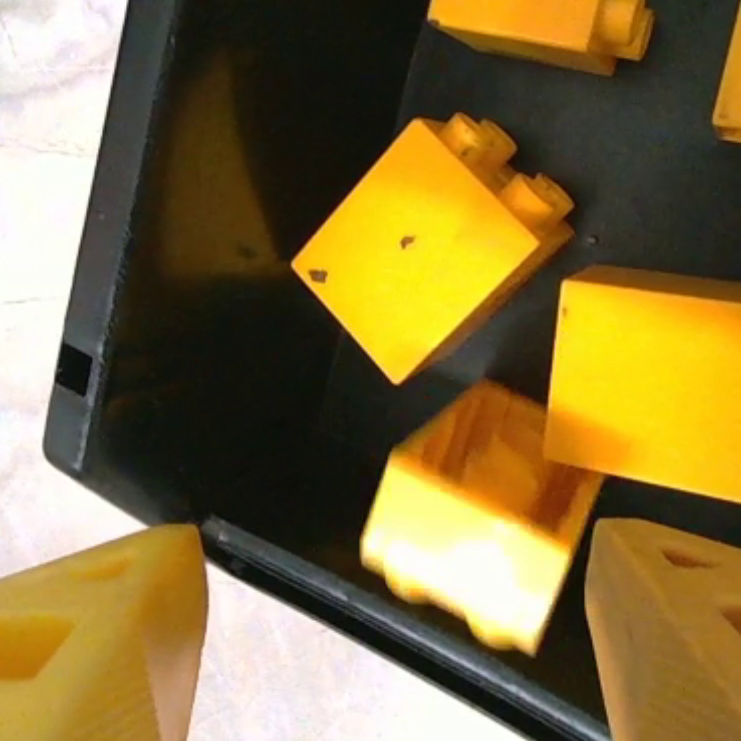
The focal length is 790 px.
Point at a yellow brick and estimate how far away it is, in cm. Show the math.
Pixel: (474, 527)
Edge pixels: (384, 472), (574, 546)
Span in the image = sqrt((574 - 384)**2 + (546 - 472)**2) = 204 px
Actual span ~ 3.2 cm
Depth = focal length * actual span / span in the image = 790 * 3.2 / 204 = 12.4 cm
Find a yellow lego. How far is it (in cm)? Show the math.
Pixel: (438, 235)
Edge pixels: (342, 323), (507, 164)
Span in the image = sqrt((507 - 342)**2 + (323 - 164)**2) = 229 px
Actual span ~ 4.3 cm
Depth = focal length * actual span / span in the image = 790 * 4.3 / 229 = 14.8 cm
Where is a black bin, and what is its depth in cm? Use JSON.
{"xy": [215, 402], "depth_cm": 14.8}
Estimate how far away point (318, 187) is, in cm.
15.5
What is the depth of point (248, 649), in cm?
21.0
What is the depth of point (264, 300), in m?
0.15
